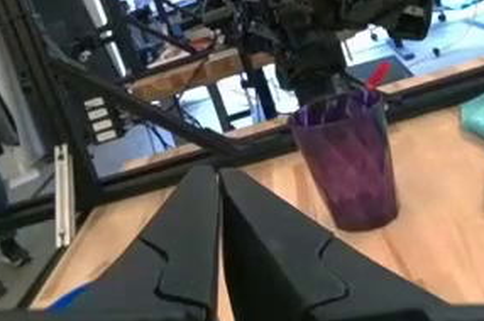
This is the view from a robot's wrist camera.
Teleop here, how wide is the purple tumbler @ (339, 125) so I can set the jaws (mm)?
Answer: Approximately 71 mm.
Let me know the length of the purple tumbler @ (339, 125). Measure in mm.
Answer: About 131 mm, I think.
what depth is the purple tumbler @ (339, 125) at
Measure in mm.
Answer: The purple tumbler @ (339, 125) sits about 480 mm away.
